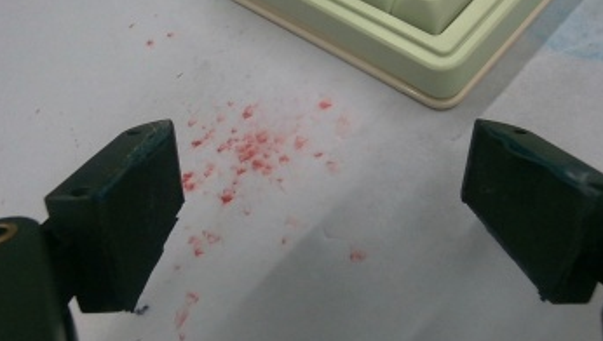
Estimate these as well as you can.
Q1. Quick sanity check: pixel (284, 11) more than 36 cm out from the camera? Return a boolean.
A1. False

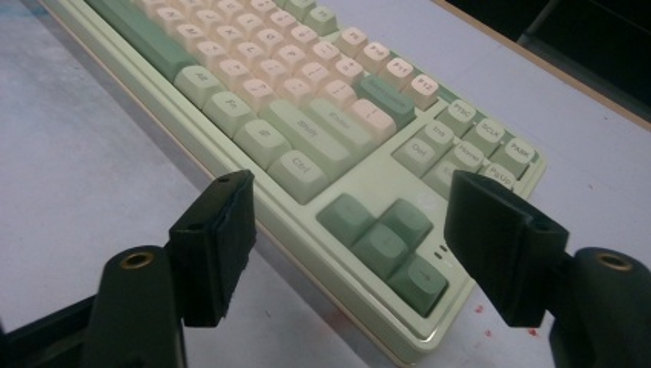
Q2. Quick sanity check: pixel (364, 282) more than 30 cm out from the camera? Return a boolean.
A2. False

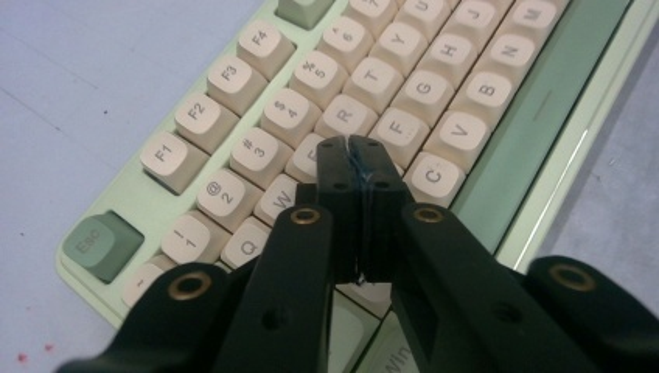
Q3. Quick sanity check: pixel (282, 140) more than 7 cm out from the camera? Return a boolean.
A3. True

